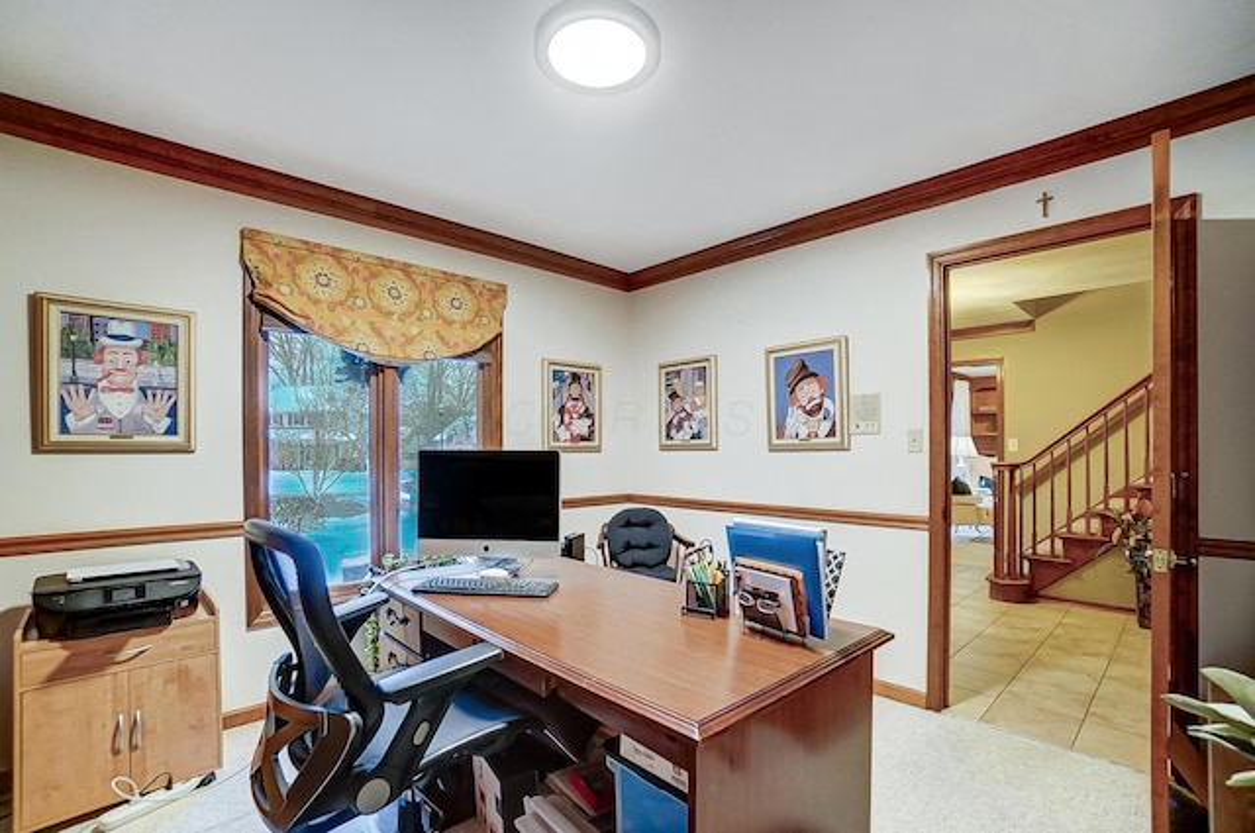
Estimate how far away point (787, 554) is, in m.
1.43
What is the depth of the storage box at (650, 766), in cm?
129.5
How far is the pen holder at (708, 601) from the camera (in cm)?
167.3
